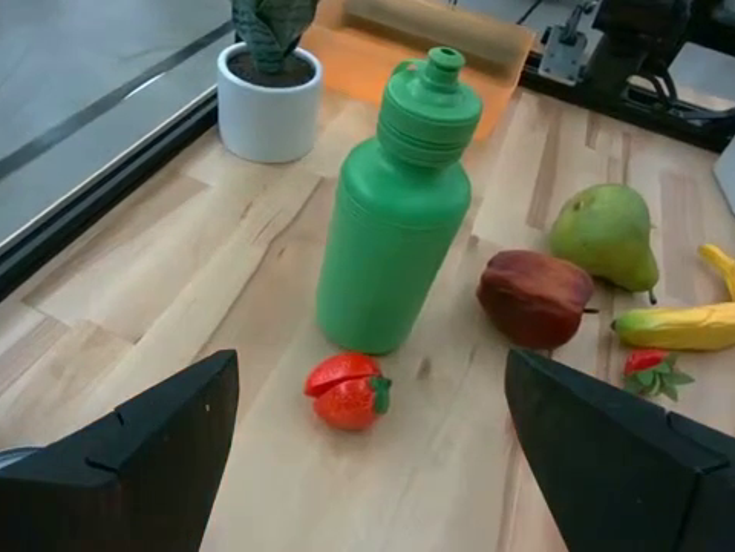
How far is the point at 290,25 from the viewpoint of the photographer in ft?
1.293

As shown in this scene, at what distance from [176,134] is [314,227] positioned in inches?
6.26

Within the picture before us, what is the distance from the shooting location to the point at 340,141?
508 millimetres

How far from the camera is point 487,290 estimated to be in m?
0.367

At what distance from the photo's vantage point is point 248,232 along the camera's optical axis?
40.1 cm

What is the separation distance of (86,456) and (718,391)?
1.473ft

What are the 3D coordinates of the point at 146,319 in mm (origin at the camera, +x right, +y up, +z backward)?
(-151, -30, -327)

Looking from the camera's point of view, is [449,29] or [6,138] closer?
[449,29]

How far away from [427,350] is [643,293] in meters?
0.214

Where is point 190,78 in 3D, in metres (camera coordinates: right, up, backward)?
(-0.767, 0.852, -2.092)

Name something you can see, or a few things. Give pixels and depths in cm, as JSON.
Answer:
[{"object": "green pear", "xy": [605, 235], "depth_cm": 40.5}, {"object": "green bottle", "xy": [395, 215], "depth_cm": 25.0}, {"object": "red strawberry", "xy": [346, 390], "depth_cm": 28.4}, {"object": "dark red apple", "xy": [536, 299], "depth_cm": 34.4}, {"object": "yellow banana", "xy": [703, 312], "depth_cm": 39.6}, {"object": "potted plant", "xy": [270, 92], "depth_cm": 41.1}]

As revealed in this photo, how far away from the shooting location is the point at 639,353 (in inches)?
14.65

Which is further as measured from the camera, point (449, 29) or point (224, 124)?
point (449, 29)

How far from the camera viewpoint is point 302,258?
0.393 m

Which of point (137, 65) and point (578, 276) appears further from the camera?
point (137, 65)

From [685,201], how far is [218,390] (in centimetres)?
60.6

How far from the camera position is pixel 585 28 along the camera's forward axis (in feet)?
2.450

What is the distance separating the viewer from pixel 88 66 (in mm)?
2017
